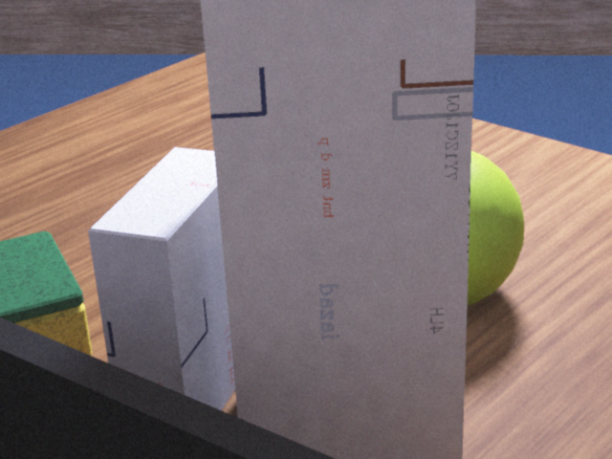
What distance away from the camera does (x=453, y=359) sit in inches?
13.41

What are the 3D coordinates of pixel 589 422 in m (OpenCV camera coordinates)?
(0.101, 0.069, 0.396)

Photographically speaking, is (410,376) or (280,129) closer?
(280,129)

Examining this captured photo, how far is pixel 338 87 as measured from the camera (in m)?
0.298

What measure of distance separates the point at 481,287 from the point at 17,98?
7.609ft

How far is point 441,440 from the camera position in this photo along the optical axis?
0.355 m

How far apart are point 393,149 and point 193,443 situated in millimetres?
96

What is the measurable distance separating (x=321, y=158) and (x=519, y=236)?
161 millimetres

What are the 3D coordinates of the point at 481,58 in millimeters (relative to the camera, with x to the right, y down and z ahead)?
(428, -416, 2711)

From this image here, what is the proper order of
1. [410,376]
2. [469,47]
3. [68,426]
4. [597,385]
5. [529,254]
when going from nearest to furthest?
[469,47] < [68,426] < [410,376] < [597,385] < [529,254]

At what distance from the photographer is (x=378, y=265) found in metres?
0.324

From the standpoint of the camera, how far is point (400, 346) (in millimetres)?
338

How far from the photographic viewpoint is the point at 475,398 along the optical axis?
41.1 centimetres

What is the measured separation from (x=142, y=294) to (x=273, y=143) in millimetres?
84

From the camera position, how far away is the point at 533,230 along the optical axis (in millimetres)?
523

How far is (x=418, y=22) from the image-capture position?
29.0 cm

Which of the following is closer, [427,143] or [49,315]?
[427,143]
